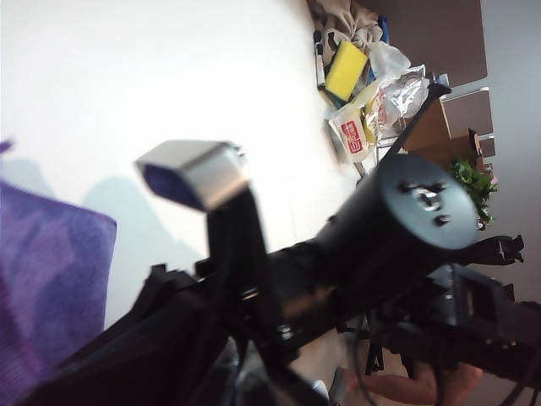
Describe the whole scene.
A black robot arm reaches over a white surface, with a purple cloth lying on the left. Near the far edge are a yellow sponge, a brownish cloth and some clear plastic items. Part of a person and a green plant can be seen in the background on the right.
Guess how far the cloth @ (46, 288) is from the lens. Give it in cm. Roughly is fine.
25
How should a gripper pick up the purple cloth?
Pinch an edge or corner of the cloth and lift it slowly, since it is soft and can sag.
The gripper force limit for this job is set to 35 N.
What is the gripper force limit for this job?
The gripper force limit is 35 N.
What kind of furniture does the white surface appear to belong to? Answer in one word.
Table
